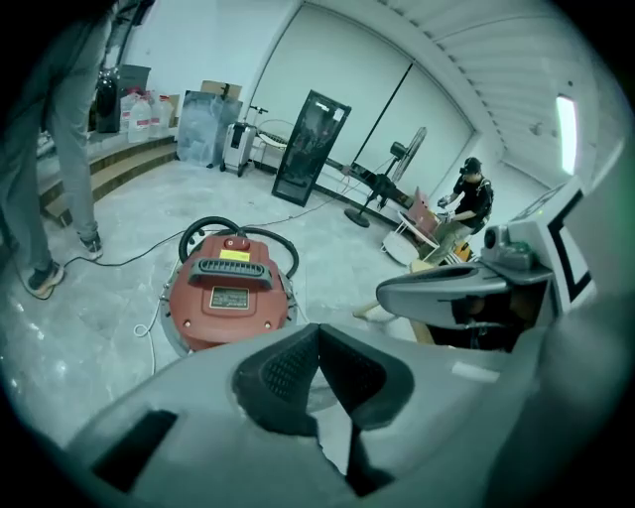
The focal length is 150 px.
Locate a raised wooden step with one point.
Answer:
(118, 171)

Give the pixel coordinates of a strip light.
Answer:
(568, 134)

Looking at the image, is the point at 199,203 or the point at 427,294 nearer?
the point at 427,294

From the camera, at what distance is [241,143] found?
127.4cm

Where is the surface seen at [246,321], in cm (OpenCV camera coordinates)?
(-11.2, 11.6, 21.1)

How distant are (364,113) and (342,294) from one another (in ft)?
8.134

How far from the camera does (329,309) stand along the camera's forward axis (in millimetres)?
842

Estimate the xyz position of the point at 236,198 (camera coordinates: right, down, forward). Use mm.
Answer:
(-722, -454, 1212)

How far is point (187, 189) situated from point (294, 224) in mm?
1017

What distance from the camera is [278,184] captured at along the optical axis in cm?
145.6

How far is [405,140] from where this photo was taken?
1929 millimetres

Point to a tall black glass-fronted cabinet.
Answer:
[311,149]

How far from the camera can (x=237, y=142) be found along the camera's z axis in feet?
4.123

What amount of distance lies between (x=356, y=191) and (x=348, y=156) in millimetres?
601

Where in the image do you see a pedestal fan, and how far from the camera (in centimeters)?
(409,149), 143.6 centimeters

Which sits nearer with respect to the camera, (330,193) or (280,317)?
(280,317)

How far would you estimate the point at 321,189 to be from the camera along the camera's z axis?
227.0 cm

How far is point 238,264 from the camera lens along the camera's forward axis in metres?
0.239

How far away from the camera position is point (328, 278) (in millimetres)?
1018

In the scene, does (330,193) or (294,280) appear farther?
(330,193)

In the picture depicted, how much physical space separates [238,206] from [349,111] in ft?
4.201
